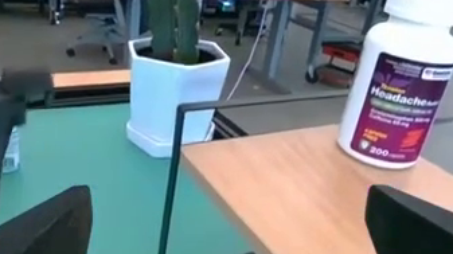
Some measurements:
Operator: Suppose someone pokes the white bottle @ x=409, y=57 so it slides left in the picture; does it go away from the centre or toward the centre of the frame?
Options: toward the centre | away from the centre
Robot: toward the centre
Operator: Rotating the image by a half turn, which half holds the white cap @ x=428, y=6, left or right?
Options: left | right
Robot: left
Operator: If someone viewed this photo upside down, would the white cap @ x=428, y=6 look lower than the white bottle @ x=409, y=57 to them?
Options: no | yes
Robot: yes
